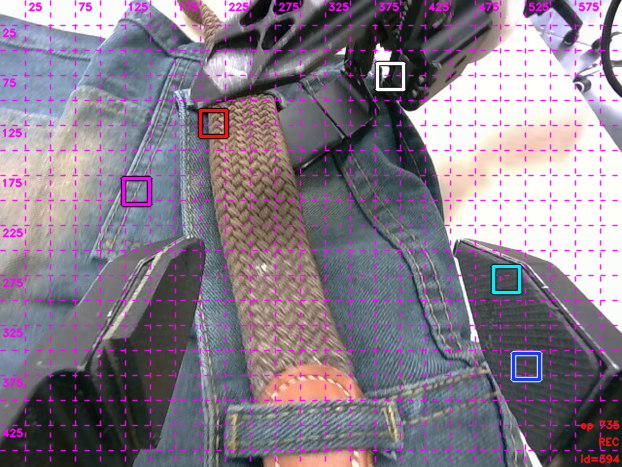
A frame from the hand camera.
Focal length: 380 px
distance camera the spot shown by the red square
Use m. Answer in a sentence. It's roughly 0.190 m from the lens.
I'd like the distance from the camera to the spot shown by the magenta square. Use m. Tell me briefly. 0.205 m from the camera.
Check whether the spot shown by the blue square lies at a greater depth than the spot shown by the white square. no
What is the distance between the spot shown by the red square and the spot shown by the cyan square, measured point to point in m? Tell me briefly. Around 0.156 m.
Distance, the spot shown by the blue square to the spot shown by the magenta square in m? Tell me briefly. About 0.196 m.
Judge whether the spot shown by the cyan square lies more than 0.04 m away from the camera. yes
